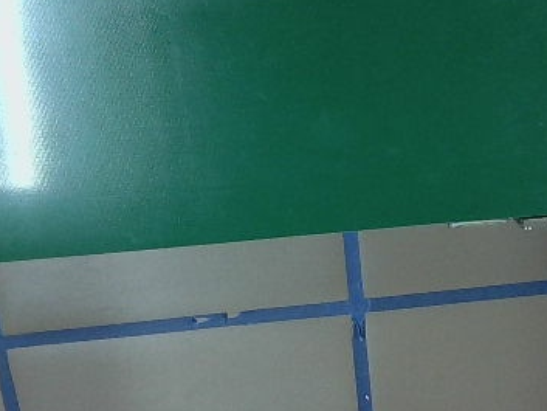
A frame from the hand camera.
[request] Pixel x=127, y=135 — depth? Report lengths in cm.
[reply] Approximately 39.3 cm
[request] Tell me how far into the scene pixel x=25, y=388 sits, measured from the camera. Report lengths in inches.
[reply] Approximately 20.4 in
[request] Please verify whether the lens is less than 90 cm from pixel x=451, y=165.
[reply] Yes
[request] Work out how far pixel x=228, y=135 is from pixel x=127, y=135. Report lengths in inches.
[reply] Approximately 2.1 in
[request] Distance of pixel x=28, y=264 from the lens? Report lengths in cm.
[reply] Approximately 49.4 cm
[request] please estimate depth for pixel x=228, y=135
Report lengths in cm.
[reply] Approximately 38.9 cm
